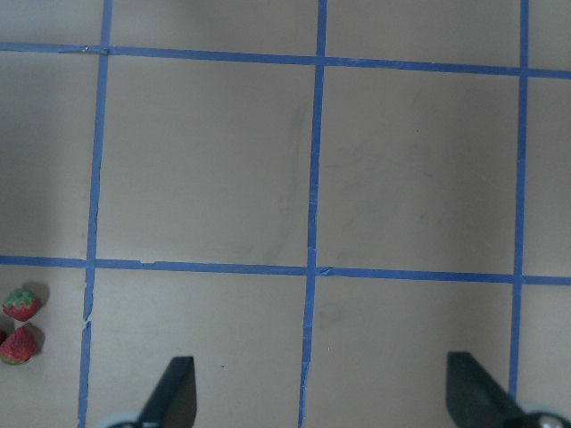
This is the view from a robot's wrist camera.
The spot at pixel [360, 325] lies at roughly 465 mm from the camera.
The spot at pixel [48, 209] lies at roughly 456 mm from the camera.
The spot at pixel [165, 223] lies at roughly 460 mm from the camera.
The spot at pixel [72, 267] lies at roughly 456 mm from the camera.
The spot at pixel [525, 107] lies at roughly 477 mm from the camera.
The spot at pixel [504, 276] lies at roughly 472 mm from the camera.
